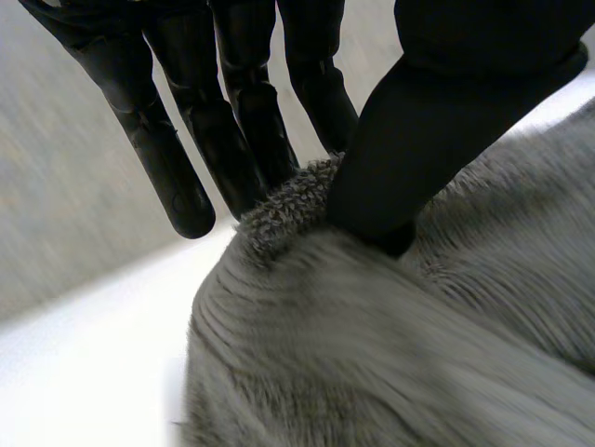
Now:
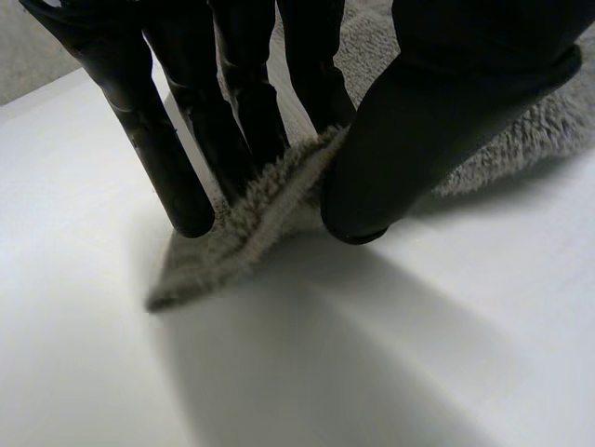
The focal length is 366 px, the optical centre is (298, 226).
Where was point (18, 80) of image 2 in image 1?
[75, 274]
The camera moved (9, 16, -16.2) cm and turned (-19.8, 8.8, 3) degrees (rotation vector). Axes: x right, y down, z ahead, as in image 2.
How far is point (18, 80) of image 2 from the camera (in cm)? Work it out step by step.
Same point in image 1: (75, 274)
Lens distortion: small
Corrected for the turn = (75, 274) rotated by (19.8, -8.8, -3) degrees = (-14, 159)
Shift in y = 159 - 80 = 79 px
Pixels from centre = 159 - 226 = -67 px
Depth = (focal length × move down - pixels from centre × move ahead) / shift = (366 × 16 - (-67) × (-16.2)) / 79 = (5856 - 1085.4) / 79 = 4770.6 / 79 = 60.4 cm
